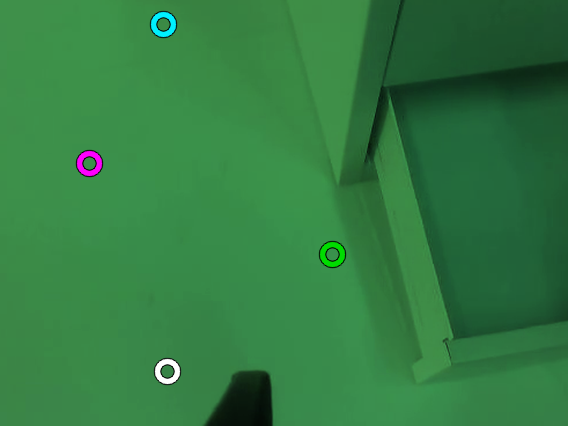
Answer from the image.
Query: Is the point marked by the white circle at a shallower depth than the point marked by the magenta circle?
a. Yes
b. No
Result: a. Yes
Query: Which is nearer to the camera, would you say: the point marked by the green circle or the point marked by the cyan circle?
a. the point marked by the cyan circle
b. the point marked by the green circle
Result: b. the point marked by the green circle
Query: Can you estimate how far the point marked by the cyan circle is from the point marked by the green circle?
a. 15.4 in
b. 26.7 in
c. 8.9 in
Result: c. 8.9 in
